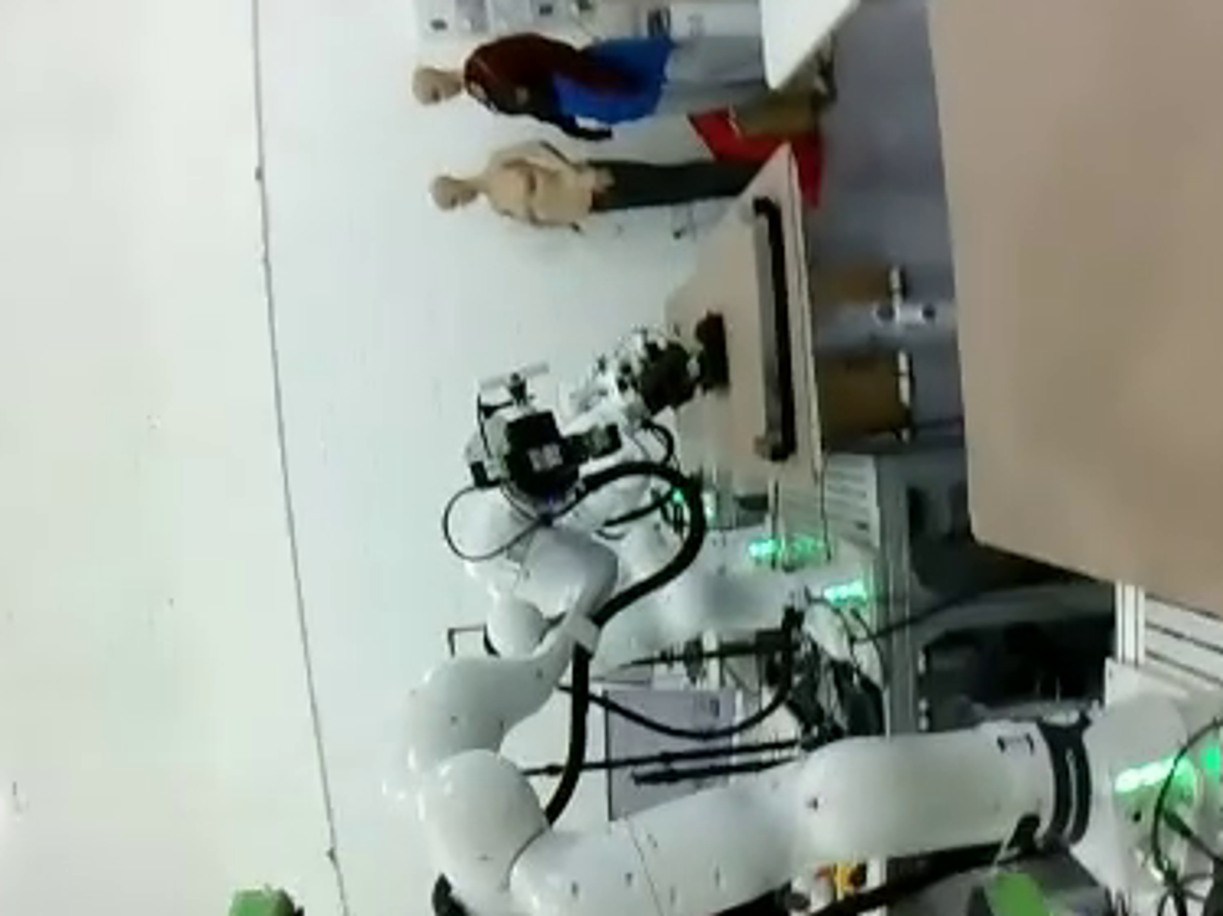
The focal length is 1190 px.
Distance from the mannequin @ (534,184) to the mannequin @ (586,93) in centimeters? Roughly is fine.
~51 centimeters.
